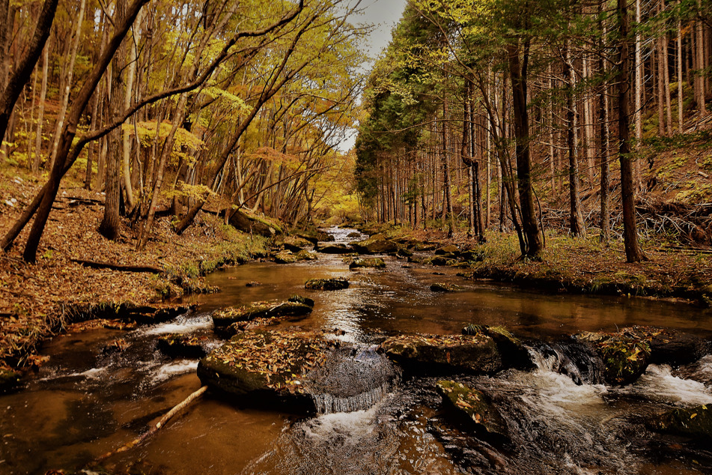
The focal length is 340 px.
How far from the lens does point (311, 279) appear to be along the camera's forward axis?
11.8 meters

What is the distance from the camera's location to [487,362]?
5457 millimetres

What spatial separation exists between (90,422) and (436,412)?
4228 millimetres

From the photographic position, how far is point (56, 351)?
5393mm

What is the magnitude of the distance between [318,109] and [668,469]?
23.8m

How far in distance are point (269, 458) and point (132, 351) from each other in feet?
12.6

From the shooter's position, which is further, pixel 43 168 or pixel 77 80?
pixel 77 80

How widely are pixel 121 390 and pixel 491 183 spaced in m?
27.1

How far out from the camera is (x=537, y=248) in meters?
11.8

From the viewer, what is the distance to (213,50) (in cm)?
1217

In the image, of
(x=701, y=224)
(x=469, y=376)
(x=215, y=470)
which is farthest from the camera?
(x=701, y=224)

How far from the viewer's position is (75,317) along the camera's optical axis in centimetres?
649

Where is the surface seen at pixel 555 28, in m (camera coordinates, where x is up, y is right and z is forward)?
(5.37, 5.14, 8.87)

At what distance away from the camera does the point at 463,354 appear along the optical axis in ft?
17.8

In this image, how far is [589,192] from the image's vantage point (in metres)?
19.0

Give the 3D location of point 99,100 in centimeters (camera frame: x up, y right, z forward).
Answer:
(713, -1335, 1712)

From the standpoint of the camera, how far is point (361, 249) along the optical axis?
21.5m

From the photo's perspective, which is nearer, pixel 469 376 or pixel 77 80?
pixel 469 376

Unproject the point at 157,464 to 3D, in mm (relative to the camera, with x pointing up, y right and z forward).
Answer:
(-2250, -1967, 3234)

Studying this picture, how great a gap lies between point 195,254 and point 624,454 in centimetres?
1355

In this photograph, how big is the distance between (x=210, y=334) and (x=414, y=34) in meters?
23.1

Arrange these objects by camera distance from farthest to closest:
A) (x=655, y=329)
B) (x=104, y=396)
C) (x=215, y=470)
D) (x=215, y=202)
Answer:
(x=215, y=202), (x=655, y=329), (x=104, y=396), (x=215, y=470)
